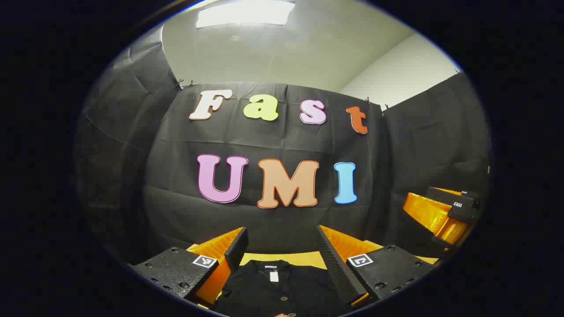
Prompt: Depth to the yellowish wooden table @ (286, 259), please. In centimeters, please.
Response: roughly 56.1 centimeters

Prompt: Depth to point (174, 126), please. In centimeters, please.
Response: roughly 73.5 centimeters

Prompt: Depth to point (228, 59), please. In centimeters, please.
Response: roughly 159.4 centimeters

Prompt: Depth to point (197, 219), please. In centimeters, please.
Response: roughly 59.4 centimeters

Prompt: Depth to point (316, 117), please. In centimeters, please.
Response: roughly 87.0 centimeters

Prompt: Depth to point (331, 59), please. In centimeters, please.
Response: roughly 151.1 centimeters

